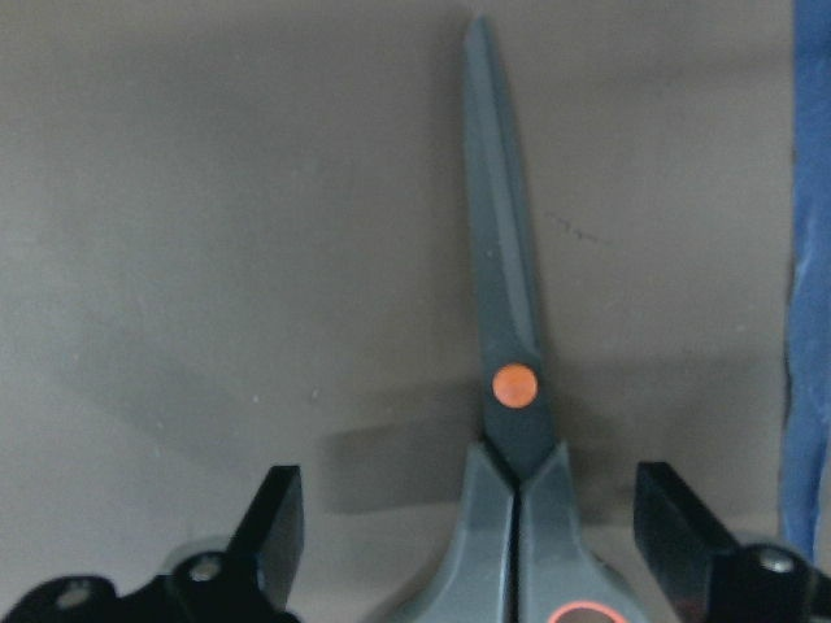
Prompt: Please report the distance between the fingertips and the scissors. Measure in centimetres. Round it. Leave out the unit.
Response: 2

